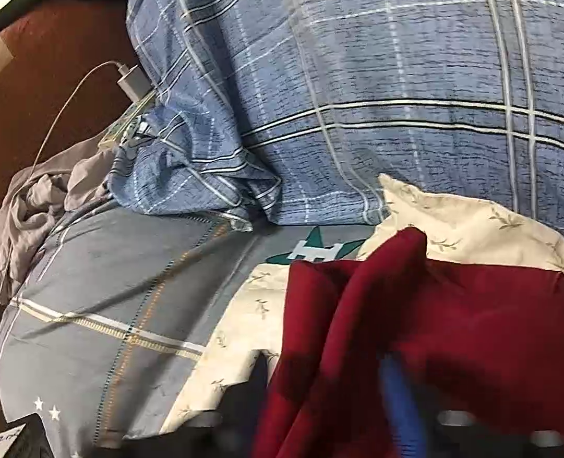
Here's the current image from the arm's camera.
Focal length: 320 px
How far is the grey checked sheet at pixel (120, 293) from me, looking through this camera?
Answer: ~30.5 cm
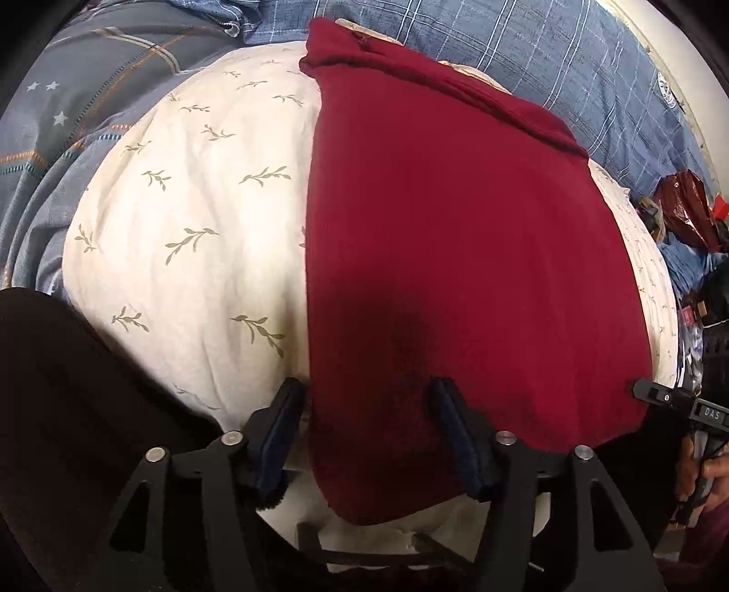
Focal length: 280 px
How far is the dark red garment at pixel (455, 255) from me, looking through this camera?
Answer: ~15.3 cm
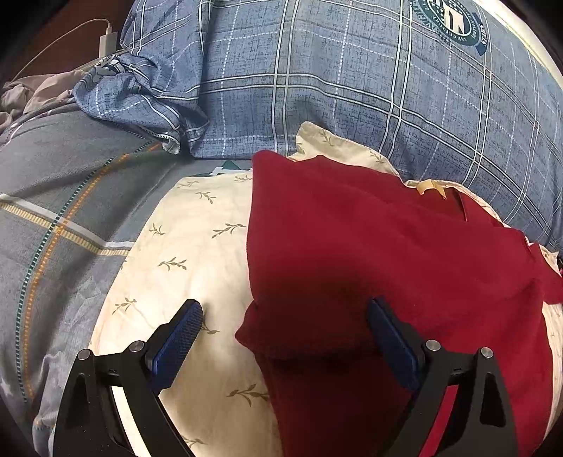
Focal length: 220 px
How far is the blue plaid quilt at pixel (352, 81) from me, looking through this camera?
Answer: ~21.3 cm
